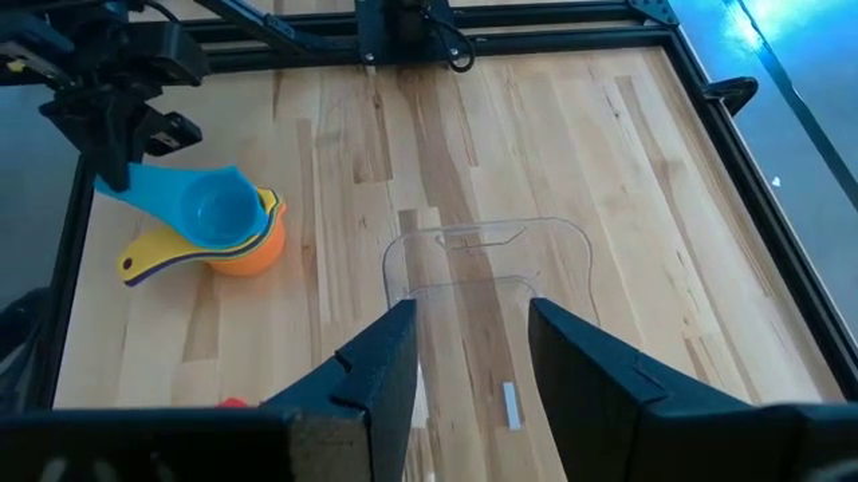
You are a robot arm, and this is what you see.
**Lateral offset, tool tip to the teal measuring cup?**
0.208 m to the left.

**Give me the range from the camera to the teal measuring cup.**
0.367 m.

